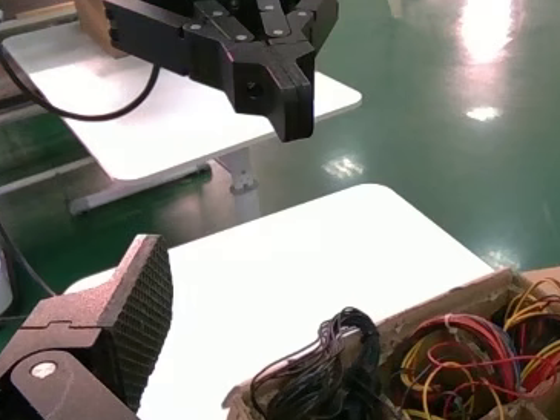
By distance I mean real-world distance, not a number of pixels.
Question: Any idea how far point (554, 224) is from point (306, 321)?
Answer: 1.43 m.

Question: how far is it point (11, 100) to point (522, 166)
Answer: 1.80 m.

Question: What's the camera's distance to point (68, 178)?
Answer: 2.77 m.

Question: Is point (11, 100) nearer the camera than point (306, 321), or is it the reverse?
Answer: Point (306, 321).

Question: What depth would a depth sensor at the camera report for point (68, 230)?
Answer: 2.44 m.

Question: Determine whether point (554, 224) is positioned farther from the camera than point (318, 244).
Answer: Yes.

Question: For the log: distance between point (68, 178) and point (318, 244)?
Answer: 1.93 m.

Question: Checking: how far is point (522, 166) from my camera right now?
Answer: 2.37 m.

